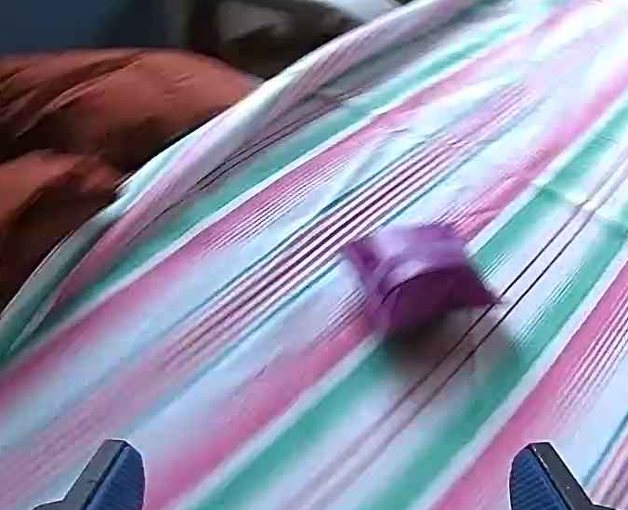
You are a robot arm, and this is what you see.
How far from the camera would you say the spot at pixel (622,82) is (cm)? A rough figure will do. 38
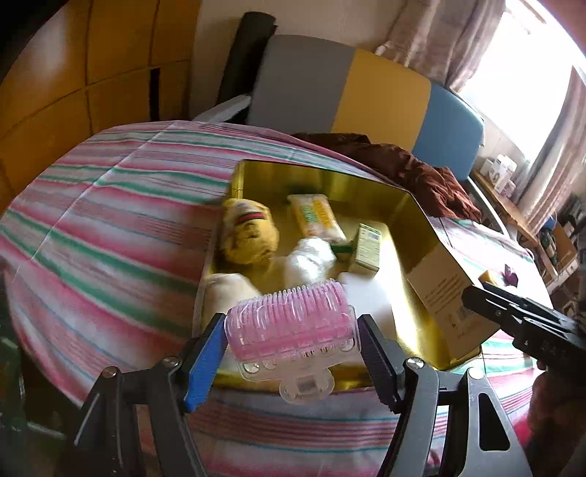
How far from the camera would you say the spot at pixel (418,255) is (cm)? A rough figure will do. 30
